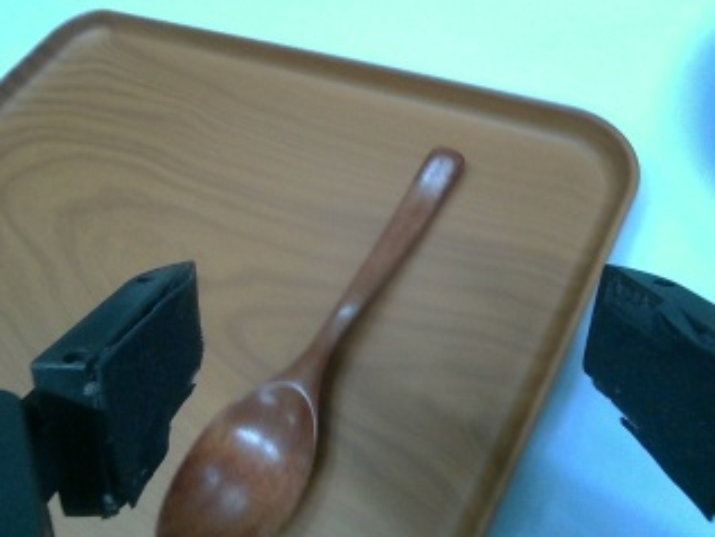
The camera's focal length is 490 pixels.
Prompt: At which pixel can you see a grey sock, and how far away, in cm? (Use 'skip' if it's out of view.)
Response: skip

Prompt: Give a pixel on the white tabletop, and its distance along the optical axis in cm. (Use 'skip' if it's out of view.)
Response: x=592, y=66, 23.0 centimeters

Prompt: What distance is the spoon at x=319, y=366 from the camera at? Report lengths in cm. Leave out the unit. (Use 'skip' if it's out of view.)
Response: 18.2

